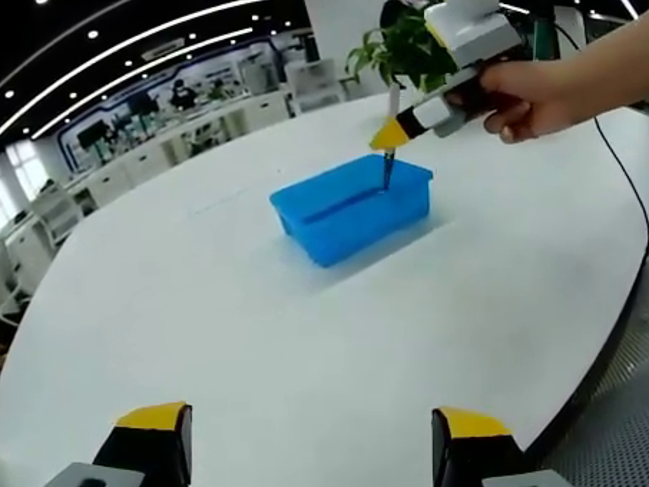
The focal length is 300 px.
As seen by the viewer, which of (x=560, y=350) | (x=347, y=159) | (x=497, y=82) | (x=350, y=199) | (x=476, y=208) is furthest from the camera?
(x=347, y=159)

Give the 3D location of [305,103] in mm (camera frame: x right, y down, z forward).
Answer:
(-167, -1324, 2644)

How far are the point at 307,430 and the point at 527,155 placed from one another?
0.554 m

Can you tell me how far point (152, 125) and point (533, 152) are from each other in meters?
5.666

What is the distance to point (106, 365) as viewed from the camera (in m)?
0.259

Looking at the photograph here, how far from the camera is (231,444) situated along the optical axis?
0.175m

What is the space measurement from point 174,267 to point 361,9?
336.0 cm

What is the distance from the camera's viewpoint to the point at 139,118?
4.348 metres

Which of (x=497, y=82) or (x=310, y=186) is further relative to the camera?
(x=310, y=186)

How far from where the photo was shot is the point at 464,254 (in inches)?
11.23

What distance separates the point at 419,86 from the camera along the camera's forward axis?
2.119 feet

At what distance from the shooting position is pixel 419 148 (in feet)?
1.808

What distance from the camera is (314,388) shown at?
0.204 metres

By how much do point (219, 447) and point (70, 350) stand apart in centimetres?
30.4

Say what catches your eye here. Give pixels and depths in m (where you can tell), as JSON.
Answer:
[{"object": "plant", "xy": [406, 47], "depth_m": 0.599}, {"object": "tweezers", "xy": [387, 169]}, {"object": "container", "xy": [353, 212], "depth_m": 0.301}]

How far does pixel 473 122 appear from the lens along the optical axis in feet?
2.136

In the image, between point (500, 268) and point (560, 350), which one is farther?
point (500, 268)

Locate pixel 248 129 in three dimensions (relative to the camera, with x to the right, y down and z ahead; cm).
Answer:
(-68.8, -105.5, 258.5)
